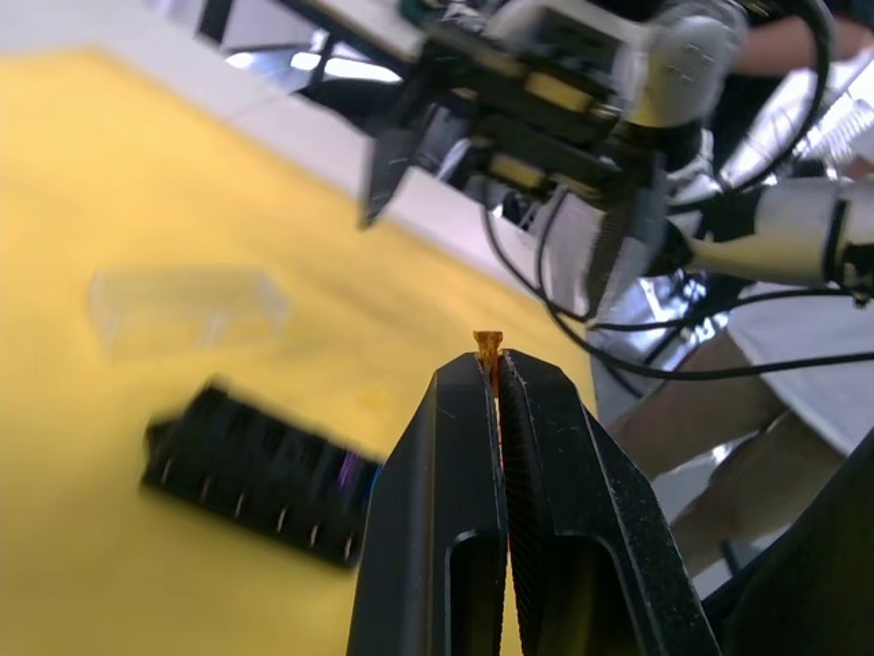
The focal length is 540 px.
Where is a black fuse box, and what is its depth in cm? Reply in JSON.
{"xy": [228, 458], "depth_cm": 20.6}
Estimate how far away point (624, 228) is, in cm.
17.7
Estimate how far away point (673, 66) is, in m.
0.243
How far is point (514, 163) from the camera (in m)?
0.212
